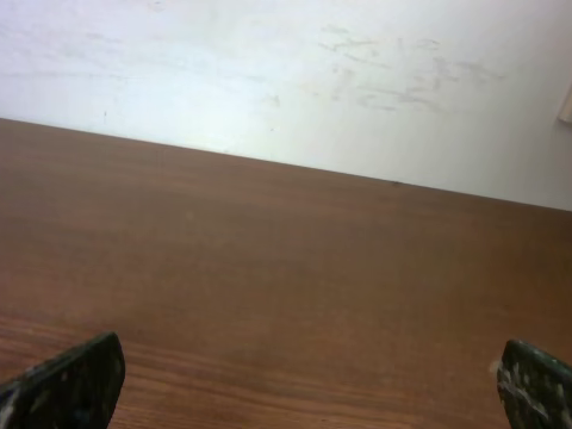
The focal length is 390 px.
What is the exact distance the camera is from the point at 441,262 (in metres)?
0.434

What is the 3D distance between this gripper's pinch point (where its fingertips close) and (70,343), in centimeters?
26.6

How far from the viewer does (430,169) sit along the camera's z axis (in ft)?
1.976

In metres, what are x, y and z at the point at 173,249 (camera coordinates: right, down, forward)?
(-0.114, 0.036, 0.404)

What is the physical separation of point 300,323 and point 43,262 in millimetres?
241

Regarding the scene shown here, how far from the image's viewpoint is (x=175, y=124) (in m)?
0.619

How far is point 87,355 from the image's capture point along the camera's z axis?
8.3cm

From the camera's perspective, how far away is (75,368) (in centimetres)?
7.9

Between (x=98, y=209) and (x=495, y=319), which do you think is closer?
(x=495, y=319)

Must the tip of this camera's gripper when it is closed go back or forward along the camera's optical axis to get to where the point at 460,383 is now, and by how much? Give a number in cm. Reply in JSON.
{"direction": "forward", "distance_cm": 20.1}

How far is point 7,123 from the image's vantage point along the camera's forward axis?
63.5cm

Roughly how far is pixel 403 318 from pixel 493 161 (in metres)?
0.366

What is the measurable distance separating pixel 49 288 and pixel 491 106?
1.918 feet

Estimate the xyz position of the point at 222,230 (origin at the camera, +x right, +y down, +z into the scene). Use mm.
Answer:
(-71, 18, 444)

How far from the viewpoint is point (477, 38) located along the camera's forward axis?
0.505m

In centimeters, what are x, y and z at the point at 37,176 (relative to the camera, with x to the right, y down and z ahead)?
(-30.7, -4.7, 50.1)

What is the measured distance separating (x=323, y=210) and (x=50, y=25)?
469 millimetres

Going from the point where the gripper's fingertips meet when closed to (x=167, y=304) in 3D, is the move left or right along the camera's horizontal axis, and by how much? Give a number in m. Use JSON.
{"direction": "left", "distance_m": 0.107}

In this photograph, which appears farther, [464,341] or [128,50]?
[128,50]

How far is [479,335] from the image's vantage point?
341mm

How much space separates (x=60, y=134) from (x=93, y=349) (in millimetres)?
638

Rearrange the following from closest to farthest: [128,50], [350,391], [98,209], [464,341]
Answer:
[350,391] < [464,341] < [98,209] < [128,50]

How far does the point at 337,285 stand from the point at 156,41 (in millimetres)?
434

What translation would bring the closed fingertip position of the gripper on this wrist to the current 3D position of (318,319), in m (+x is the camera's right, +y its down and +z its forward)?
(0.022, 0.058, 0.245)

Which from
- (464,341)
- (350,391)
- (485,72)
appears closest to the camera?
(350,391)

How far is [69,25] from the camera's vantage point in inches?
22.32

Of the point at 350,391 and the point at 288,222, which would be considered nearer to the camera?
the point at 350,391
